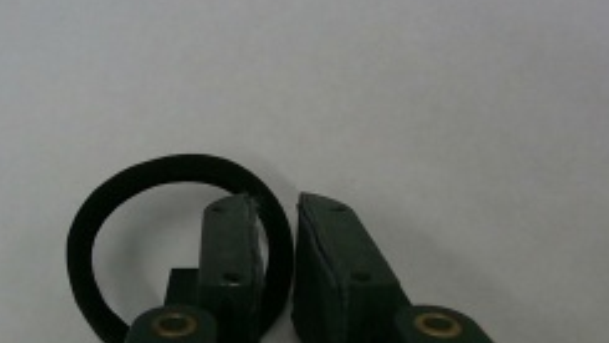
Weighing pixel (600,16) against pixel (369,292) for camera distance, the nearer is pixel (369,292).
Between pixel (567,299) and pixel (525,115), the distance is 4.2 centimetres.
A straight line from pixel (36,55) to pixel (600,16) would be 14.6 centimetres long.
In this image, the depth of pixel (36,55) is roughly 14.8 centimetres.
